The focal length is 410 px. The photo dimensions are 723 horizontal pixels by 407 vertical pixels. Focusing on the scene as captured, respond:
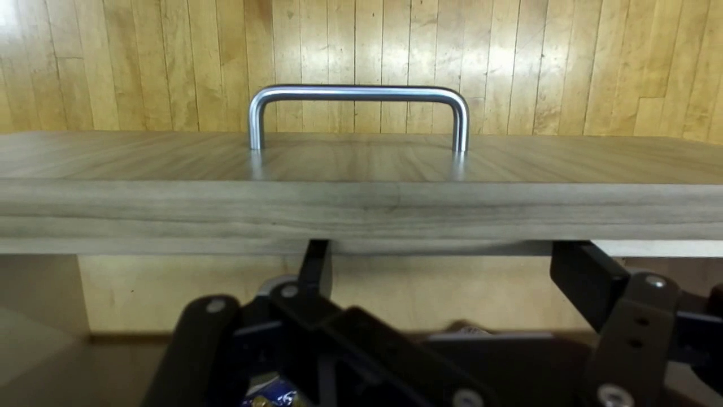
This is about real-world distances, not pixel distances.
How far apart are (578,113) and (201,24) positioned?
2.845 feet

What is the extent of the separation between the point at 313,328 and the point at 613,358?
63mm

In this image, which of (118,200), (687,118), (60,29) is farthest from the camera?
(687,118)

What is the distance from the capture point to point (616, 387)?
2.87 inches

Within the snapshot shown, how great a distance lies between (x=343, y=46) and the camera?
90.3 centimetres

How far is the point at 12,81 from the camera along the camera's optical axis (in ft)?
2.95

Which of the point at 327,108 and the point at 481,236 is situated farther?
the point at 327,108

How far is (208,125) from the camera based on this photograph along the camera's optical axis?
93.4cm

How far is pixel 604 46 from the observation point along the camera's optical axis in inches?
36.33

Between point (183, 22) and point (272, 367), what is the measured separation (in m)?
0.94

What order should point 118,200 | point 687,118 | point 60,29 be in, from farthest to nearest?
point 687,118, point 60,29, point 118,200

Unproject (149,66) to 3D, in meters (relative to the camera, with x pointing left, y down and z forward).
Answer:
(0.464, -0.296, 0.897)

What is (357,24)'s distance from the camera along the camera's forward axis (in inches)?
35.11

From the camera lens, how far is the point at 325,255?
0.449ft

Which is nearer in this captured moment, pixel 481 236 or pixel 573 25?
pixel 481 236

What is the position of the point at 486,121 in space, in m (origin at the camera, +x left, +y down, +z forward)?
(-0.284, -0.191, 0.968)

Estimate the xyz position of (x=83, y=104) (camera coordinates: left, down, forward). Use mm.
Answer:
(617, -218, 913)

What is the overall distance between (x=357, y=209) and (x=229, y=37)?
2.865ft

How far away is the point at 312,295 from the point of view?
4.49 inches

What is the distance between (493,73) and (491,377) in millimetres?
947

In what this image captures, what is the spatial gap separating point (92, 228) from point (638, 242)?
0.19 m

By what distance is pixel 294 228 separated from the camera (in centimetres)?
14.6

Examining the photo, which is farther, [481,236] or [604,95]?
[604,95]
